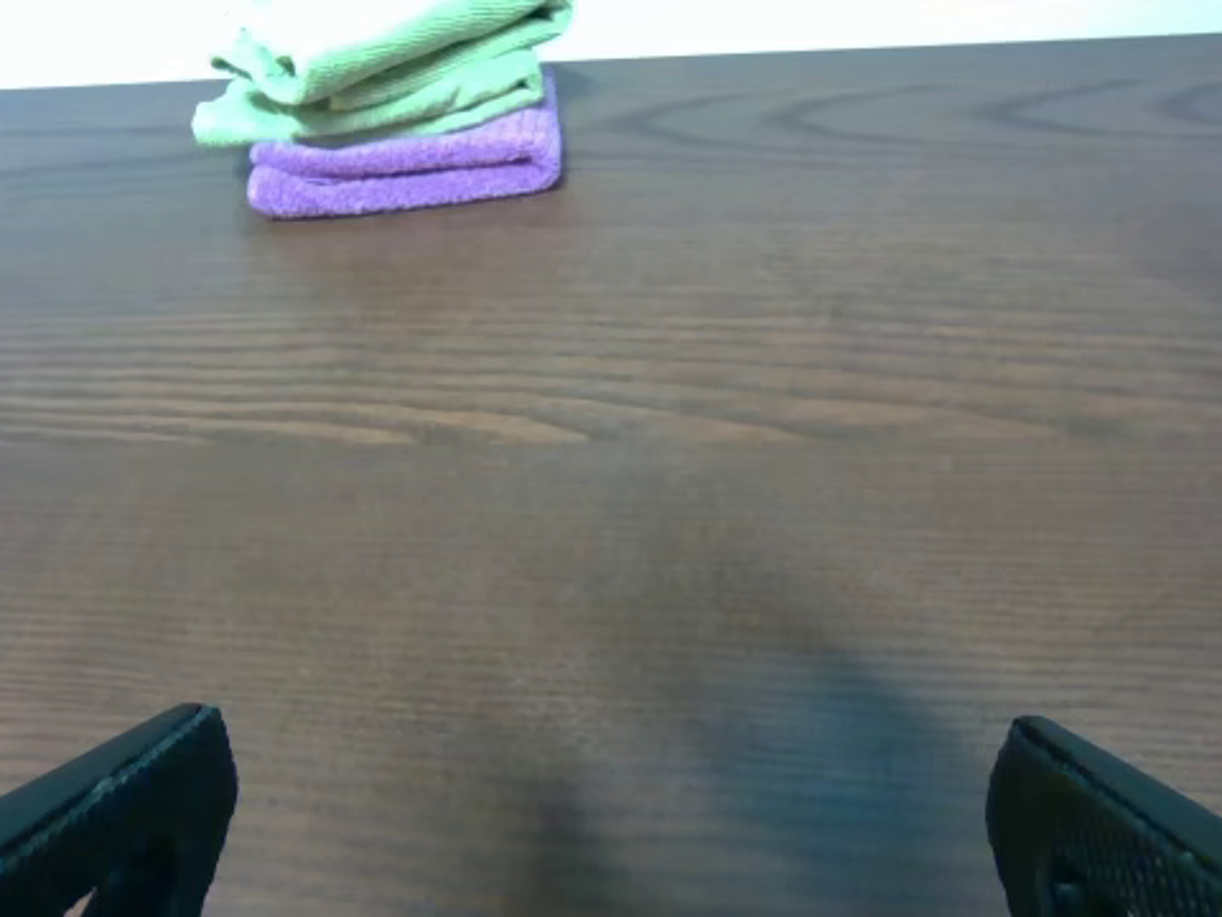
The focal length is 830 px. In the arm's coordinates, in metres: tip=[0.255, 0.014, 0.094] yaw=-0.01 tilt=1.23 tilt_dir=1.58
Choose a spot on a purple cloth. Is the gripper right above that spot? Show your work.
Purple cloth: at (492, 161)
Going straight down, the gripper lands: below the image
Offset right in the image: about -0.061 m
Offset up in the image: about 0.344 m
Image right, in the arm's axes = (cos(yaw), sin(yaw)) = (cos(-0.01), sin(-0.01)) = (1.000, -0.010)
Image up, in the arm's axes = (-sin(yaw), cos(yaw)) = (0.010, 1.000)
Move = offset right * image right + offset up * image up = -0.061 * (1.000, -0.010) + 0.344 * (0.010, 1.000) = (-0.058, 0.345) m
Target = tip + move = (0.255, 0.014) + (-0.058, 0.345) = (0.197, 0.359) m
Length of the move = sqrt((-0.058)^2 + 0.345^2) = 0.350 m
Lined up (within 0.02 m)? 0.350 >= 0.02, so no
